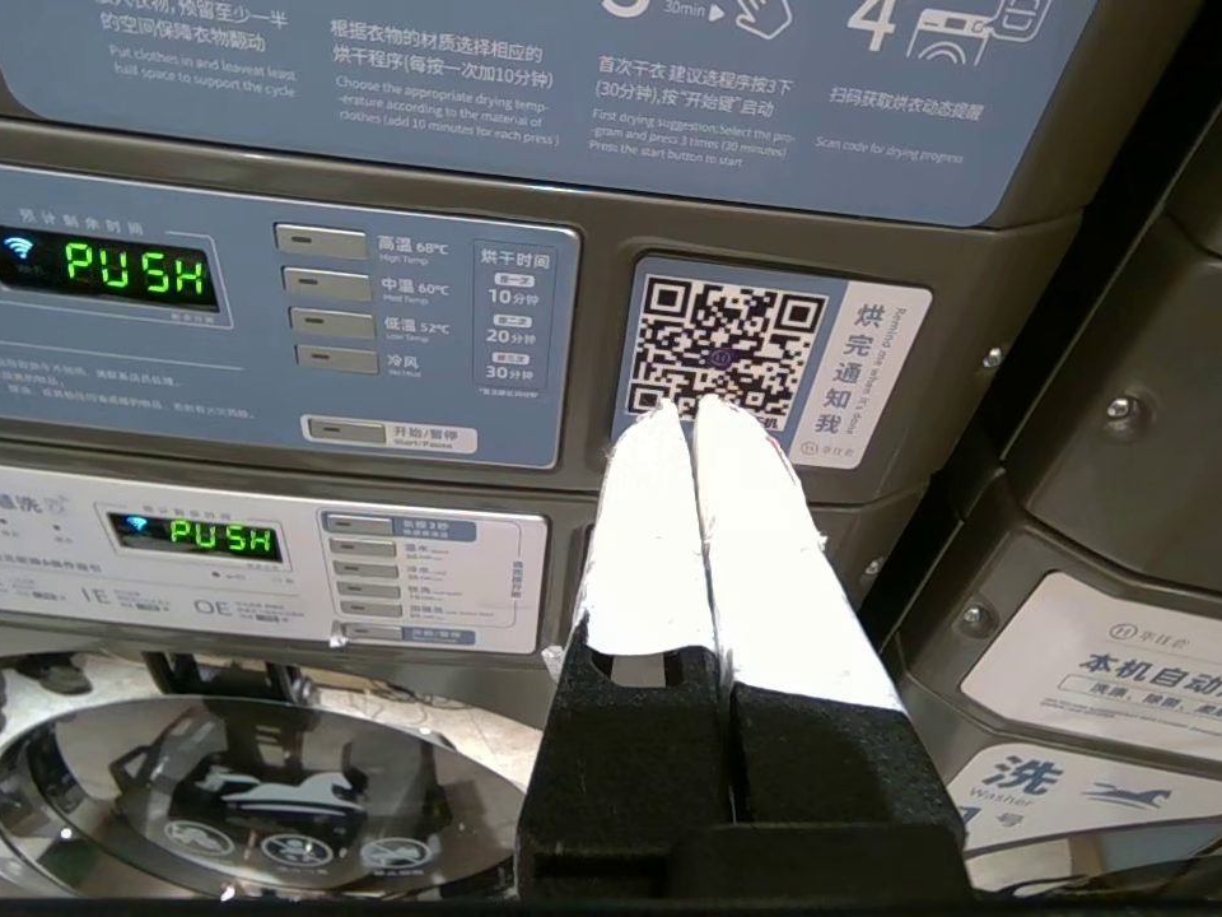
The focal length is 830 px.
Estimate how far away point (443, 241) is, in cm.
25.3
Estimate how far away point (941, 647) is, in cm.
42.9
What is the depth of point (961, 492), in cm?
40.1
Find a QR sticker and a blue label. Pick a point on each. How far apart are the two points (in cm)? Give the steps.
QR sticker: pixel (727, 335), depth ≈ 28.8 cm
Blue label: pixel (835, 106), depth ≈ 23.0 cm
Difference in the image plane ≈ 6.0 cm
Depth difference = 28.8 − 23.0 = 5.8 cm
Total distance = √(difference in the image plane² + depth difference²) = √(6.0² + 5.8²) = 8.3 cm
